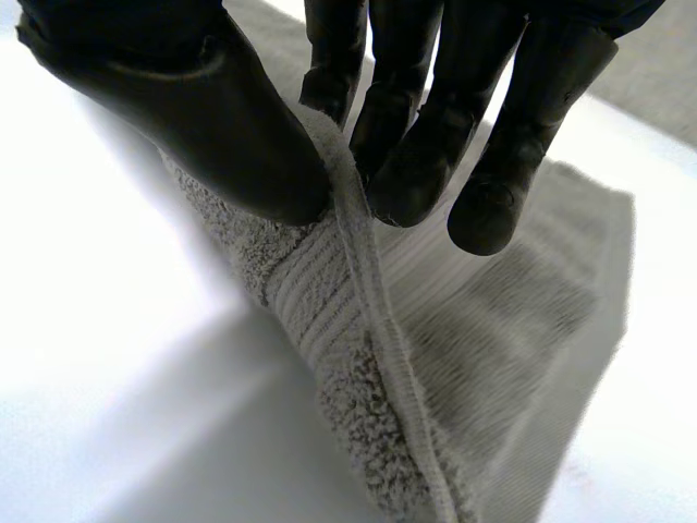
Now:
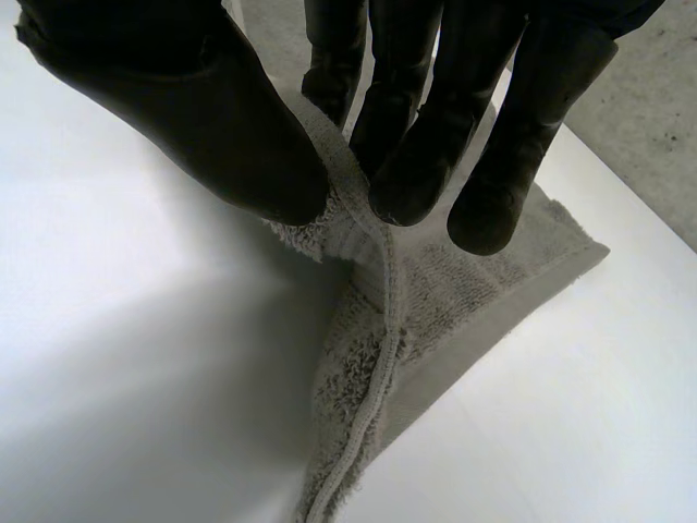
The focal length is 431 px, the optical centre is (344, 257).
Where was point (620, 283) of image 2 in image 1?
[573, 151]
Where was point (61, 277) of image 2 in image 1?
[141, 198]
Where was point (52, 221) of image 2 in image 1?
[118, 164]
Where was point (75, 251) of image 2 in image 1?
[143, 180]
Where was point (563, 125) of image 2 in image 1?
hidden
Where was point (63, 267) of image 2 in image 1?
[140, 191]
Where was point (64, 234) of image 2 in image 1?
[130, 171]
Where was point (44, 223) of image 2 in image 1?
[112, 166]
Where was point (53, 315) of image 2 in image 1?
[148, 221]
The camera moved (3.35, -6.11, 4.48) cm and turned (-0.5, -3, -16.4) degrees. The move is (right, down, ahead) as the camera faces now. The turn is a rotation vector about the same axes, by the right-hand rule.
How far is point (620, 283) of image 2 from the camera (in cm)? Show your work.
In image 1: (573, 151)
Lens distortion: small
Corrected for the turn = (573, 151) rotated by (0.5, 3, 16.4) degrees = (625, 218)
Disparity in y = 218 - 283 = -65 px
Pixels from centre = 218 - 257 = -39 px
Depth = (focal length × move down - pixels from centre × move ahead) / disparity = (431 × (-6.11) - (-39) × 4.48) / (-65) = (-2633.41 - (-174.72)) / (-65) = -2458.69 / (-65) = 37.8 cm
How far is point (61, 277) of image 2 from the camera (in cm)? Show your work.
In image 1: (141, 198)
Lens distortion: small
Corrected for the turn = (141, 198) rotated by (0.5, 3, 16.4) degrees = (192, 145)
Disparity in y = 145 - 277 = -132 px
Pixels from centre = 145 - 257 = -112 px
Depth = (focal length × move down - pixels from centre × move ahead) / disparity = (431 × (-6.11) - (-112) × 4.48) / (-132) = (-2633.41 - (-501.76)) / (-132) = -2131.65 / (-132) = 16.1 cm
